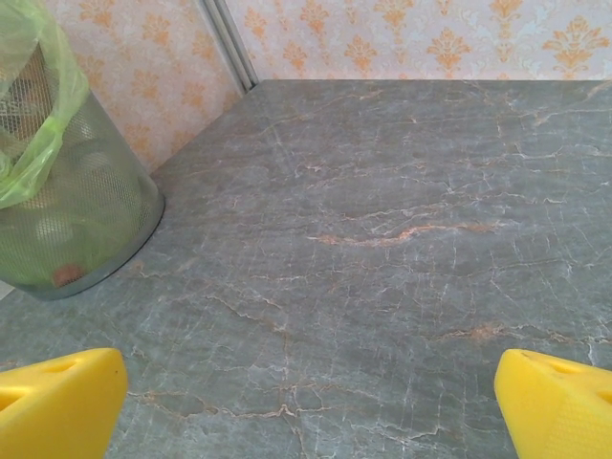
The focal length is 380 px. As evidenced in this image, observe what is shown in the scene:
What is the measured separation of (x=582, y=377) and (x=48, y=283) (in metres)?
0.50

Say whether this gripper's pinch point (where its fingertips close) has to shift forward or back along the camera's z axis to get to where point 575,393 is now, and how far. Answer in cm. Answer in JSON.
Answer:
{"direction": "back", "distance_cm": 2.5}

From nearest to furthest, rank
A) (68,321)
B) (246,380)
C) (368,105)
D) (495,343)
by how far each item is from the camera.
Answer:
(495,343), (246,380), (68,321), (368,105)

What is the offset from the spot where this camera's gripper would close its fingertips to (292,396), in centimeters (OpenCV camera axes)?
(-1.3, 8.9, 17.8)

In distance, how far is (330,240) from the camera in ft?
1.21

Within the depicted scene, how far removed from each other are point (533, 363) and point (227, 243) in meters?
0.37

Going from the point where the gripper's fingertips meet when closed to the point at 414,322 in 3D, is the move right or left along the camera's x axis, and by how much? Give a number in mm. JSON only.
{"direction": "right", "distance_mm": 79}

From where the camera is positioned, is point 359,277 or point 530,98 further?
point 530,98

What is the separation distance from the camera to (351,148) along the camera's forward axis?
18.48 inches

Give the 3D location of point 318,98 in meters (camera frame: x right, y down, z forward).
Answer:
(0.015, -0.207, 0.601)

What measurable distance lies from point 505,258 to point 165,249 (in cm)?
36.3

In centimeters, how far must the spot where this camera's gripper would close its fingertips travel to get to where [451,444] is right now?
17.8

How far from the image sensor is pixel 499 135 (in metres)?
0.40

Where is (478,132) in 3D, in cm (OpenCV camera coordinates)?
(18.7, -10.4, 41.1)

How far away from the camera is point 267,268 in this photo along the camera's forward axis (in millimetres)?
371

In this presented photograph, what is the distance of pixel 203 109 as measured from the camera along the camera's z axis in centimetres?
74.2

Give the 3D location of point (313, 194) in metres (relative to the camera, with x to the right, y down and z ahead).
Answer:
(0.004, -0.036, 0.430)

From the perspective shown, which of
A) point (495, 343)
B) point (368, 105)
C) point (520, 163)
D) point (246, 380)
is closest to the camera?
point (495, 343)

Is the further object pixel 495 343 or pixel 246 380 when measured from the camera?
pixel 246 380

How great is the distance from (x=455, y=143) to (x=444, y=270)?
0.17 metres

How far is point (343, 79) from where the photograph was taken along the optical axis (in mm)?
618

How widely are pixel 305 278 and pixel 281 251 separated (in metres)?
0.05

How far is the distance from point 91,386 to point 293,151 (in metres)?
0.45

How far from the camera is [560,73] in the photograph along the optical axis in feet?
1.42

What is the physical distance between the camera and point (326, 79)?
0.64 m

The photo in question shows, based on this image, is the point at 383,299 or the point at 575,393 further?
the point at 383,299

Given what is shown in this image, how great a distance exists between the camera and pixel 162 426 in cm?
28.7
